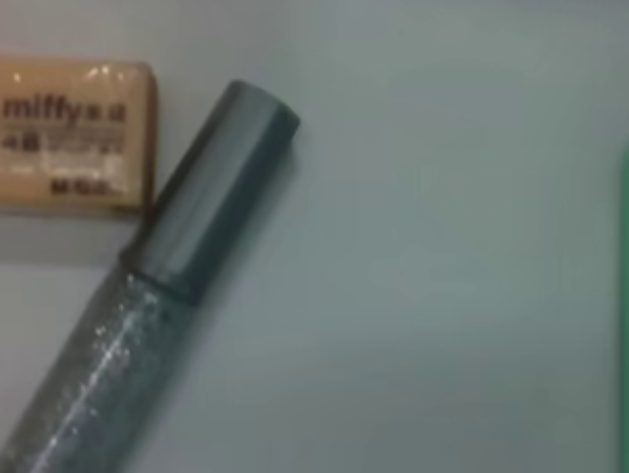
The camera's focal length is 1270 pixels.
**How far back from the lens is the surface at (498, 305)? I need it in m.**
0.196 meters.

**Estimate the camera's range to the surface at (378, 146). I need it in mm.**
200 millimeters.

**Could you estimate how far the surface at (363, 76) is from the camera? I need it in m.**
0.201 meters.

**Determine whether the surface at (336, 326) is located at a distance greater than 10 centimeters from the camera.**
Yes.

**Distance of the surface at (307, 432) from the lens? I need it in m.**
0.193 meters.

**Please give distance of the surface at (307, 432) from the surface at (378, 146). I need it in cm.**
4.6 centimeters.

